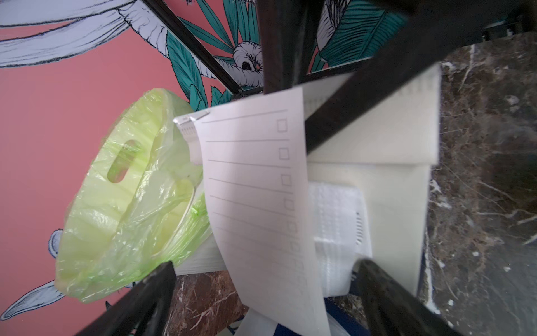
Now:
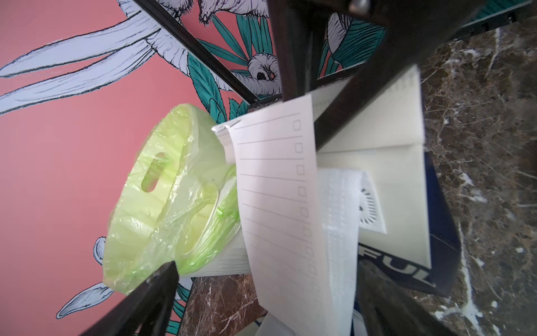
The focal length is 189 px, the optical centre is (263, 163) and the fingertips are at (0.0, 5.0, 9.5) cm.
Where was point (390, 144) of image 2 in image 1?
[392, 161]
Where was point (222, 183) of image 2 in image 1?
[198, 180]
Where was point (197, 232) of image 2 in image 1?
[167, 233]
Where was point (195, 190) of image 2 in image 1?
[167, 187]
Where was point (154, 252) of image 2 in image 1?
[116, 256]
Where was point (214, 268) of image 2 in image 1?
[187, 268]
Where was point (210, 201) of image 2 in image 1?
[184, 199]
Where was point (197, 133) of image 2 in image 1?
[171, 124]
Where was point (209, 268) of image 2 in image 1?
[180, 268]
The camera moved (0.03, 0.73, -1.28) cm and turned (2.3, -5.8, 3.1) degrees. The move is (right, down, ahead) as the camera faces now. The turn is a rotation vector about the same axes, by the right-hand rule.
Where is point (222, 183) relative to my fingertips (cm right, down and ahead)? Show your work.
Match in image 1: (198, 180)
Lens distortion: small
With the camera's turn undone = (198, 180) rotated by (-2.3, 5.8, -3.1) degrees = (220, 190)
Parallax in y = 190 - 183 = 7 px, too small to triangulate
Depth ≈ 25.3 cm
Right of the camera = (x - centre x) · depth / focal length = (222 - 263) · 25.3 / 189 = -5.5 cm
Down from the camera = (y - centre y) · depth / focal length = (183 - 163) · 25.3 / 189 = 2.7 cm
From the fingertips = (right, down, depth) - fingertips = (-5.5, 2.7, 25.3) - (0.0, 5.0, 9.5) = (-5.5, -2.3, 15.8) cm
Between the fingers? no
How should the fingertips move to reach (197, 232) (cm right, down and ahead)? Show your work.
Match in image 1: (167, 233)
Lens distortion: small
With the camera's turn undone = (167, 233) rotated by (-2.3, 5.8, -3.1) degrees = (193, 243)
Parallax in y = 243 - 232 = 11 px
Pixels from centre = 243 - 163 = 80 px
Depth = (focal length · move down - pixels from centre · move ahead) / parallax = (189 · 0.73 - 80 · (-1.28)) / 11 = (137.97 - (-102.4)) / 11 = 240.37 / 11 = 21.9 cm
Right of the camera ≈ -7.7 cm
Down from the camera ≈ 7.5 cm
From the fingertips = (right, down, depth) - fingertips = (-7.7, 7.5, 21.9) - (0.0, 5.0, 9.5) = (-7.7, 2.5, 12.4) cm
Between the fingers? no
